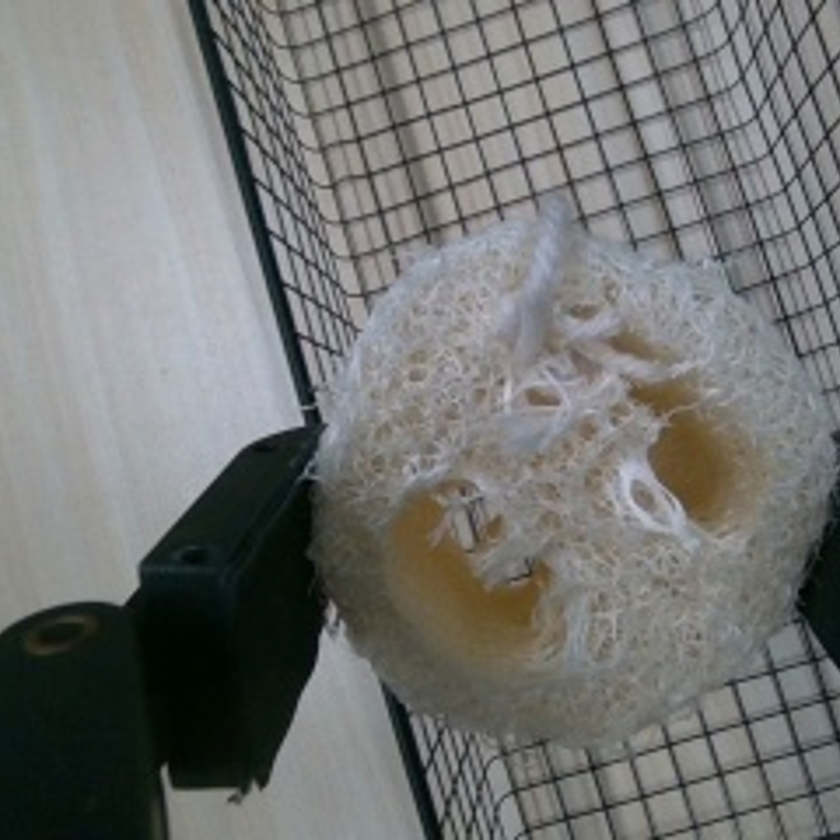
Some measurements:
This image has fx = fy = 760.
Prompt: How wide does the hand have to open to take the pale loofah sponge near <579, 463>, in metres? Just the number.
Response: 0.056

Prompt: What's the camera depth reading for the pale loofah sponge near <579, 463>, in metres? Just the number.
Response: 0.079

